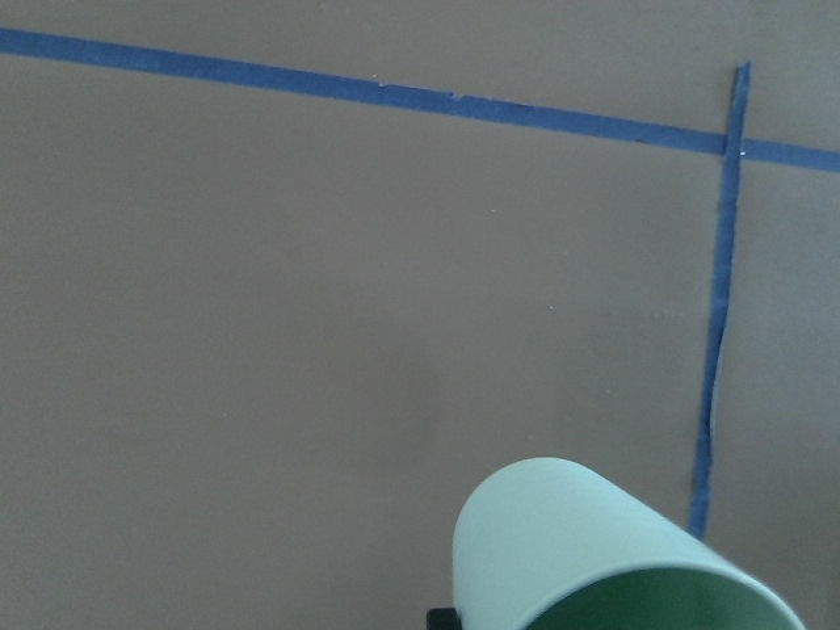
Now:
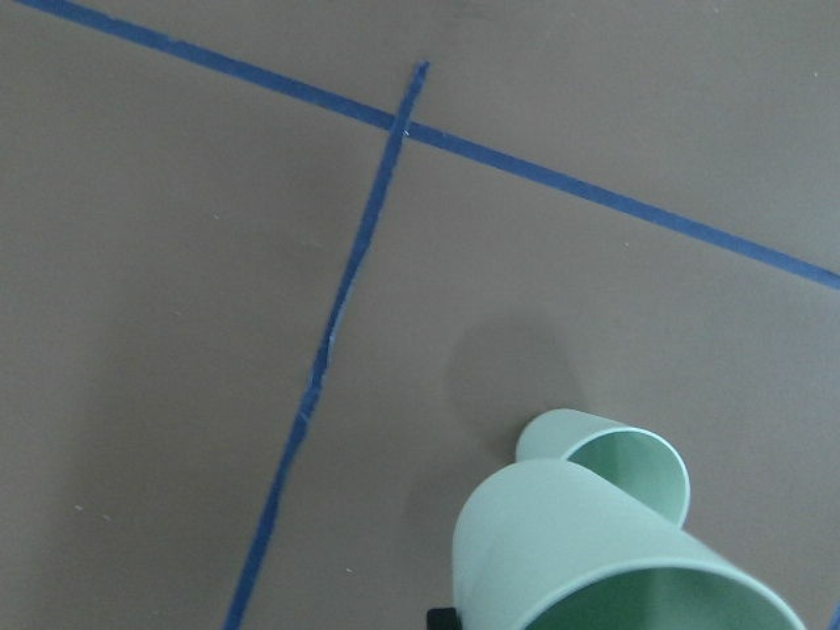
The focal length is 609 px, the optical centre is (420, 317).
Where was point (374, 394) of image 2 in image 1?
[772, 483]
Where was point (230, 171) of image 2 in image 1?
[554, 247]
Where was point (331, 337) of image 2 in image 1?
[710, 426]
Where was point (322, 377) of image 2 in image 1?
[708, 478]
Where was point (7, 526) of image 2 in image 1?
out of view
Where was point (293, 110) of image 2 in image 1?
[611, 156]
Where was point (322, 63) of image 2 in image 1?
[632, 91]
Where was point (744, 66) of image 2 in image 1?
out of view
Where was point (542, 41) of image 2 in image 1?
out of view
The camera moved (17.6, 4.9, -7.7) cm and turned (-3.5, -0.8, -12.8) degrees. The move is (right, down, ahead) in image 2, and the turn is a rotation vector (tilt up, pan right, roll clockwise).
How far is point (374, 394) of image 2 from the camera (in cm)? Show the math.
Match in image 1: (772, 483)
Lens distortion: small
Without the rotation = (772, 483) rotated by (3.5, 0.8, 12.8) degrees = (736, 519)
Parallax in x = 736 - 374 = 362 px
Pixels from centre = 736 - 420 = 316 px
Depth = (focal length · move right - pixels from centre · move ahead) / parallax = (609 · 17.6 - 316 · (-7.7)) / 362 = (10718.4 - (-2433.2)) / 362 = 13151.6 / 362 = 36.3 cm
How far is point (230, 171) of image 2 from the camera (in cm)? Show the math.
Match in image 1: (554, 247)
Lens distortion: small
Without the rotation = (554, 247) rotated by (3.5, 0.8, 12.8) degrees = (580, 242)
Parallax in x = 580 - 230 = 350 px
Pixels from centre = 580 - 420 = 160 px
Depth = (focal length · move right - pixels from centre · move ahead) / parallax = (609 · 17.6 - 160 · (-7.7)) / 350 = (10718.4 - (-1232)) / 350 = 11950.4 / 350 = 34.1 cm
